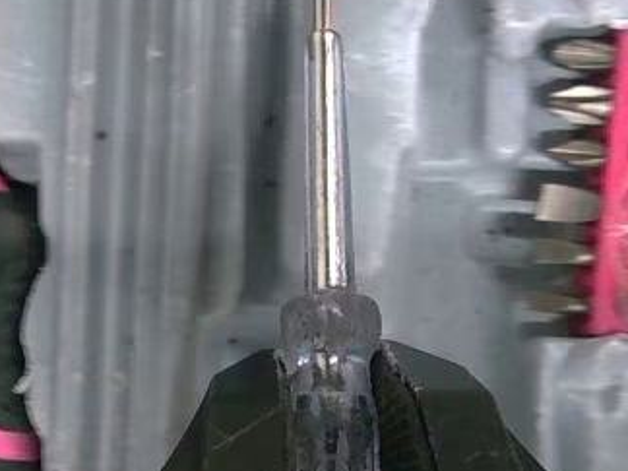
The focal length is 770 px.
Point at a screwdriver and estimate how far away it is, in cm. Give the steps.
Position in the image: (328, 324)
Edge pixels: (283, 341), (378, 338)
Span in pixels = sqrt((378 - 283)^2 + (341 - 338)^2) = 95 px
Actual span ≈ 1.2 cm
Depth = focal length * actual span / span in pixels = 770 * 1.2 / 95 = 9.7 cm
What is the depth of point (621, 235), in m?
0.111
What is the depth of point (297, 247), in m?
0.113
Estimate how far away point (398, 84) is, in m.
0.111
